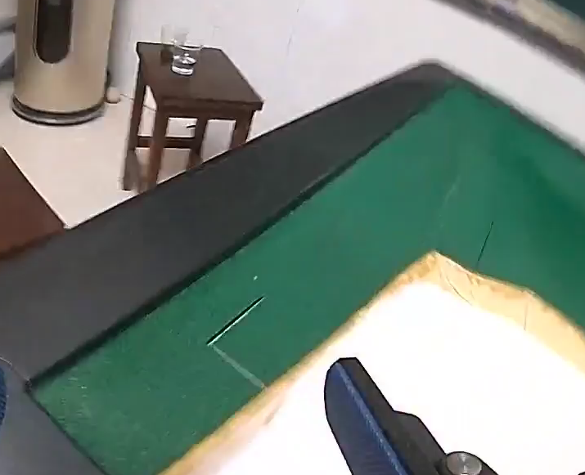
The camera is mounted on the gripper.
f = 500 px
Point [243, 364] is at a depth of 22 centimeters.
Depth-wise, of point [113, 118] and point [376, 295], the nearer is point [376, 295].
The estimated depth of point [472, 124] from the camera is 53 centimeters.
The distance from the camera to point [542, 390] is 26 centimeters.
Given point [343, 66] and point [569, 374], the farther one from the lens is point [343, 66].
